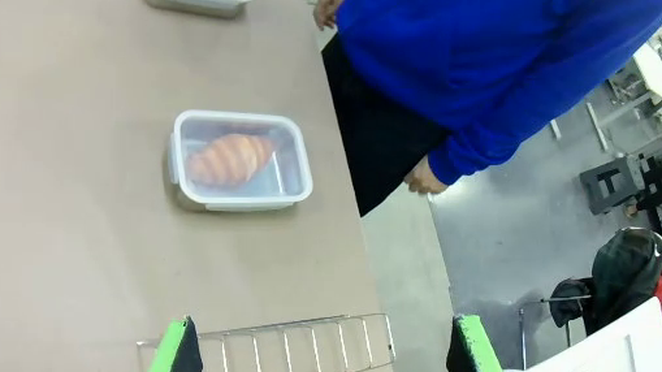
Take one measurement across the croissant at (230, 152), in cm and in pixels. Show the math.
Real size ~ 7.2 cm
Endpoints: (230, 134), (230, 186)
Size in the image = 186 - 134 = 52 px
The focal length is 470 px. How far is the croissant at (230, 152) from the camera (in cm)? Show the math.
Distance = focal length * real size / size in the image = 470 * 7.2 / 52 = 65.1 cm
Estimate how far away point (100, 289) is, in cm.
52.6
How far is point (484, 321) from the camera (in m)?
2.019
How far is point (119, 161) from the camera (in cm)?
60.1
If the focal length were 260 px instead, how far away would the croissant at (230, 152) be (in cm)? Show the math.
Distance = focal length * real size / size in the image = 260 * 7.2 / 52 = 36.0 cm
